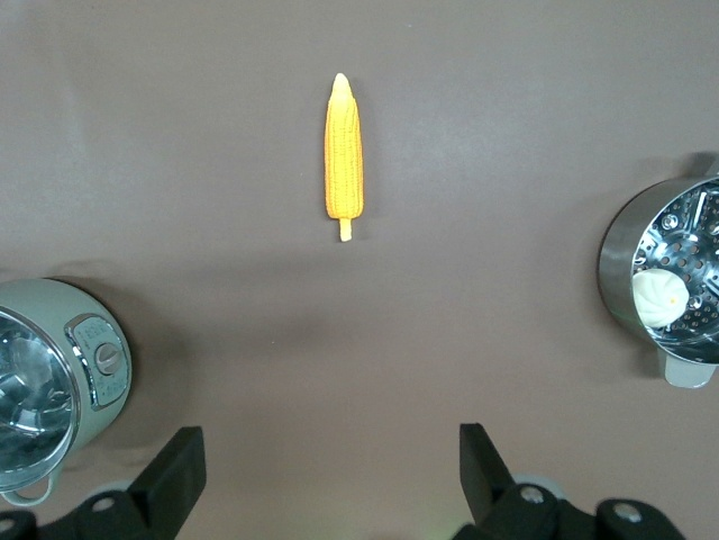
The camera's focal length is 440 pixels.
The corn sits 41.5 centimetres from the gripper's fingertips.
